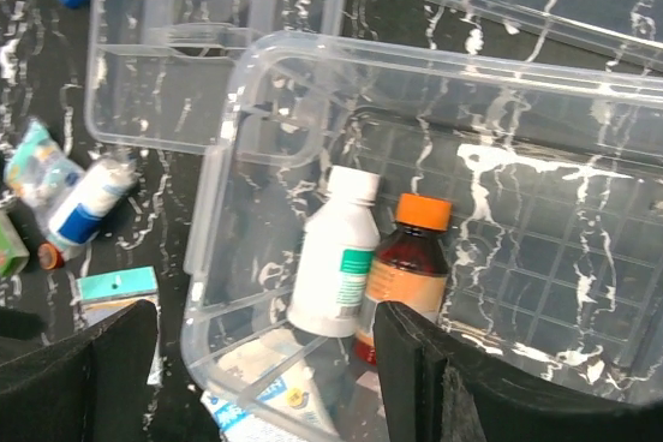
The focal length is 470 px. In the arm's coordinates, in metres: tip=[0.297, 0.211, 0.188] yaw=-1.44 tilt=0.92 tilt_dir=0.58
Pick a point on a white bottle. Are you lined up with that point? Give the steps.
White bottle: pixel (341, 242)
Going straight down, the gripper lands at: (383, 270)
Error right in the picture ≈ -0.024 m
Error up in the picture ≈ 0.015 m
Picture right, in the arm's axes = (cos(yaw), sin(yaw)) = (cos(-1.44), sin(-1.44)) = (0.130, -0.991)
Picture up, in the arm's axes = (-sin(yaw), cos(yaw)) = (0.991, 0.130)
Move = error right × picture right + error up × picture up = -0.024 × (0.130, -0.991) + 0.015 × (0.991, 0.130) = (0.012, 0.026) m
Goal = tip + move = (0.297, 0.211) + (0.012, 0.026) = (0.309, 0.237) m
Distance to move = √(0.012² + 0.026²) = 0.029 m
Lined up (within 0.02 m)? 0.029 ≥ 0.02, so no
